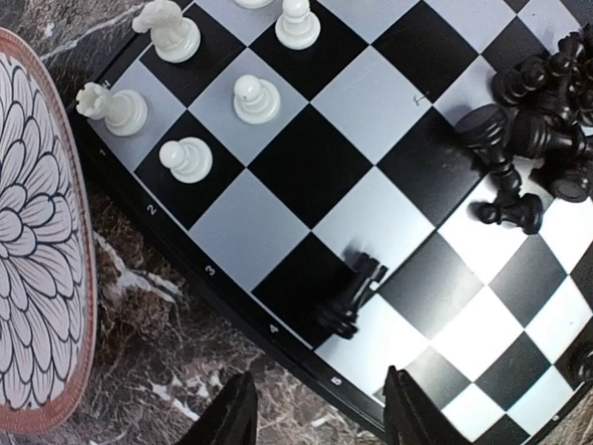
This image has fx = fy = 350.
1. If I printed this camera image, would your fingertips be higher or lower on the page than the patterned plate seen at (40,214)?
The fingertips are lower in the camera image.
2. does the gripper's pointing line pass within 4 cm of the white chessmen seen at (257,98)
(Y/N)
N.
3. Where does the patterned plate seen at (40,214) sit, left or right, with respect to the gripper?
Left!
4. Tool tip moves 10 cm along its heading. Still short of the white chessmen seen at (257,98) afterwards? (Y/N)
N.
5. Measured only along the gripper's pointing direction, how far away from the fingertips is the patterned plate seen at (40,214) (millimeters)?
50 mm from the fingertips.
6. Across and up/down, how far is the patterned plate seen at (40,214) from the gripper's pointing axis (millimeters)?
It's 129 mm left and 32 mm up in the gripper's frame.
